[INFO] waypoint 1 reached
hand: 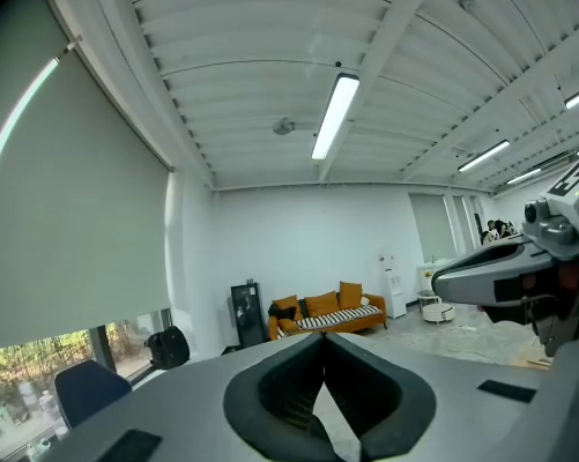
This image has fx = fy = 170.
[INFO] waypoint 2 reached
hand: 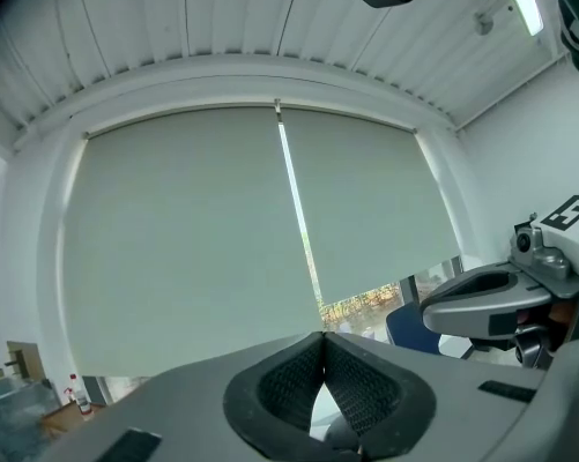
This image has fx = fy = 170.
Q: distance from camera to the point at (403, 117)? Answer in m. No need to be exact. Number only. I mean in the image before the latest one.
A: 2.1
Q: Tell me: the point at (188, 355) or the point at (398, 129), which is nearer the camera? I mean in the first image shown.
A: point at (188, 355)
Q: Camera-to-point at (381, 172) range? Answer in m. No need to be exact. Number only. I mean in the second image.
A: 1.6
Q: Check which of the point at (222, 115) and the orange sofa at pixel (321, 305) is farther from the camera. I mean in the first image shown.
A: orange sofa at pixel (321, 305)
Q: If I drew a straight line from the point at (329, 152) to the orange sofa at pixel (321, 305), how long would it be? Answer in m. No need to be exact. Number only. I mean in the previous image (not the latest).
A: 2.7
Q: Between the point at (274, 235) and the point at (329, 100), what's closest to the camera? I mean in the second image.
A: point at (274, 235)
